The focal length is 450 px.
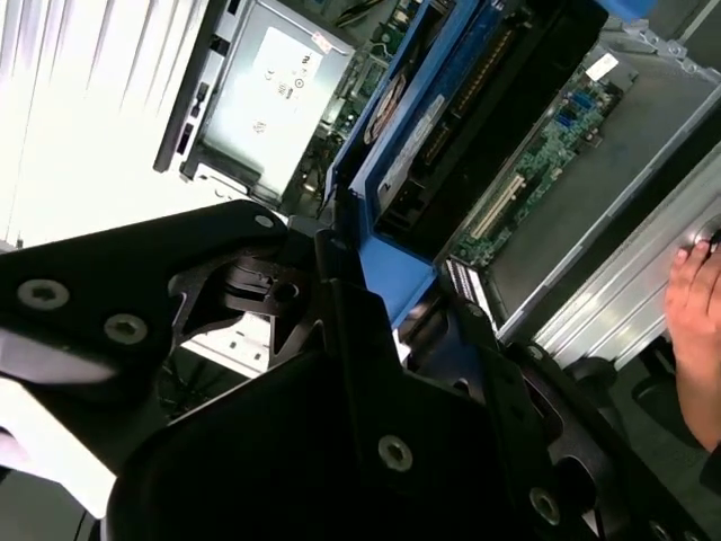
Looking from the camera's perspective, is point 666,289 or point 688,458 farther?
point 688,458

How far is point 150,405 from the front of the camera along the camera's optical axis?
0.224 ft

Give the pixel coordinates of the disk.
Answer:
(408, 154)

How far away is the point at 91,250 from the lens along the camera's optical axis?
0.075 meters

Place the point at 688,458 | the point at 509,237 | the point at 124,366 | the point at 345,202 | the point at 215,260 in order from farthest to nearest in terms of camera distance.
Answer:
1. the point at 688,458
2. the point at 509,237
3. the point at 345,202
4. the point at 215,260
5. the point at 124,366

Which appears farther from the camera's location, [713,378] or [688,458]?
[688,458]

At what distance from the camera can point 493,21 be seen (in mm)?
113

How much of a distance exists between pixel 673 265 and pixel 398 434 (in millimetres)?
609

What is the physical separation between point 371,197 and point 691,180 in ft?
1.706

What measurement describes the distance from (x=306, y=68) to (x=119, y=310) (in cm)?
30.0

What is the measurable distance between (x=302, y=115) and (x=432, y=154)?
245 millimetres

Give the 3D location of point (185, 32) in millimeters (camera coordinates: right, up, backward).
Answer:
(-121, 165, -308)

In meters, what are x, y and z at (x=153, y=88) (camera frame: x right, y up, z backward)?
(-0.153, 0.134, -0.330)

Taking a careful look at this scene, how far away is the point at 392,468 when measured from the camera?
0.064 m

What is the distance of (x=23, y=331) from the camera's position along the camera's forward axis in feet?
0.195

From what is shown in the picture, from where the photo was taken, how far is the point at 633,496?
0.087 metres

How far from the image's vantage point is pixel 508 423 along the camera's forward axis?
8.2 centimetres

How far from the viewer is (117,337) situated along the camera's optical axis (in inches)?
2.55
